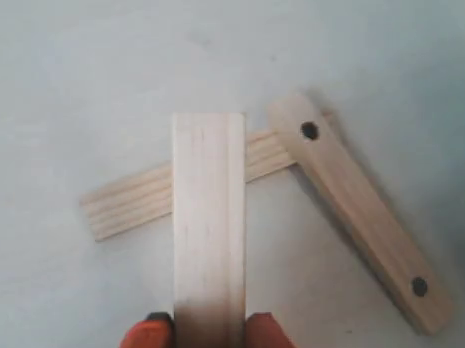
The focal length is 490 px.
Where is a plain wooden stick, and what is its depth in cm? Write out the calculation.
Position in the image: (208, 139)
Endpoints: (174, 297), (244, 297)
Size in the image = 244 - 174 = 70 px
Actual size ≈ 1.5 cm
Depth = focal length × actual size / size in the image = 490 × 1.5 / 70 = 10.5 cm
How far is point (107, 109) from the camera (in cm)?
19.0
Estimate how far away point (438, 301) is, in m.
0.197
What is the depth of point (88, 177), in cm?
18.2
